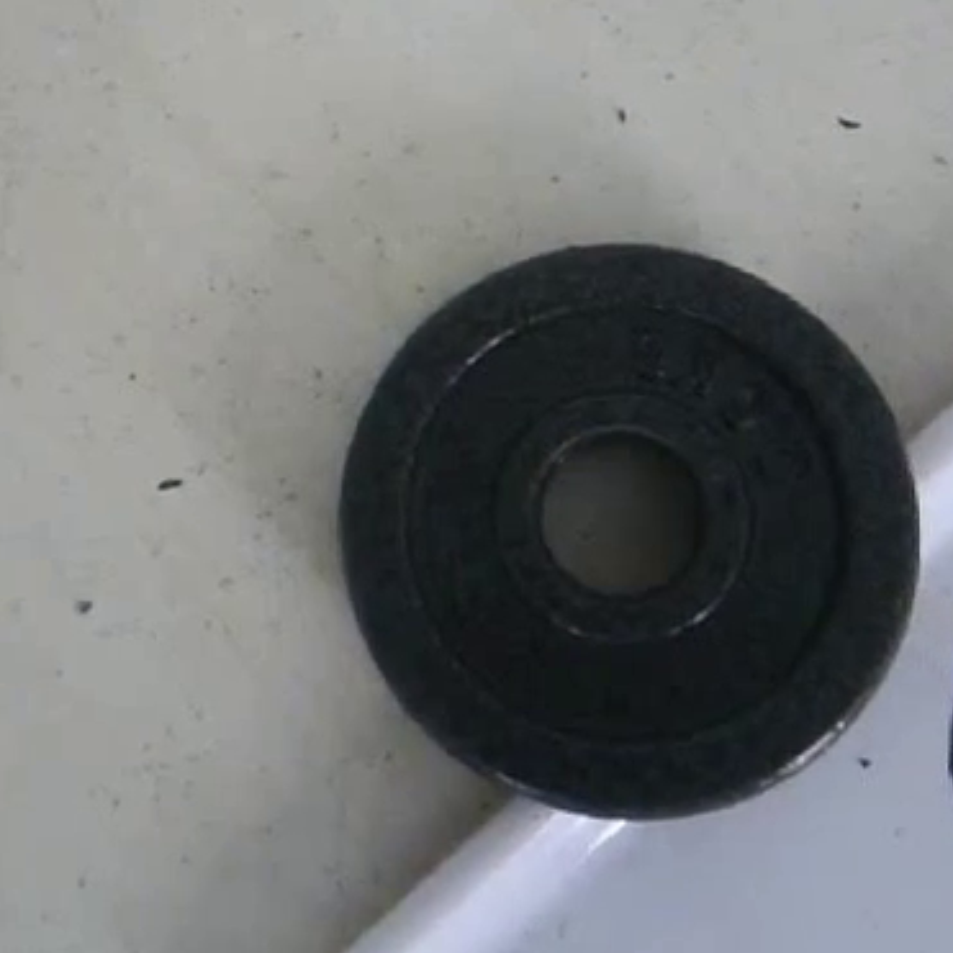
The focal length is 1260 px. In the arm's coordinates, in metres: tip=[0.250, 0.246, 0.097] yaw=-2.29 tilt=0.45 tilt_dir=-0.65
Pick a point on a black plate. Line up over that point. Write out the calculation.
Black plate: pixel (473, 553)
Where the gripper would land: (445, 590)
Error right in the image: about 0.005 m
Error up in the image: about 0.007 m
Image right, in the arm's axes = (cos(yaw), sin(yaw)) = (cos(-2.29), sin(-2.29)) = (-0.659, -0.752)
Image up, in the arm's axes = (-sin(yaw), cos(yaw)) = (0.752, -0.659)
Move = error right * image right + error up * image up = 0.005 * (-0.659, -0.752) + 0.007 * (0.752, -0.659) = (0.002, -0.008) m
Target = tip + move = (0.250, 0.246) + (0.002, -0.008) = (0.252, 0.238) m
Length of the move = sqrt(0.002^2 + (-0.008)^2) = 0.008 m
Lined up before moving (within 0.02 m)? 0.008 < 0.02, so yes
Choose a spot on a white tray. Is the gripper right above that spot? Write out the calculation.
White tray: pixel (859, 887)
Where the gripper would land: (445, 590)
Error right in the image: about 0.069 m
Error up in the image: about -0.049 m
Image right, in the arm's axes = (cos(yaw), sin(yaw)) = (cos(-2.29), sin(-2.29)) = (-0.659, -0.752)
Image up, in the arm's axes = (-sin(yaw), cos(yaw)) = (0.752, -0.659)
Move = error right * image right + error up * image up = 0.069 * (-0.659, -0.752) + (-0.049) * (0.752, -0.659) = (-0.082, -0.020) m
Target = tip + move = (0.250, 0.246) + (-0.082, -0.020) = (0.168, 0.226) m
Length of the move = sqrt((-0.082)^2 + (-0.020)^2) = 0.084 m
Lined up (within 0.02 m)? 0.084 >= 0.02, so no
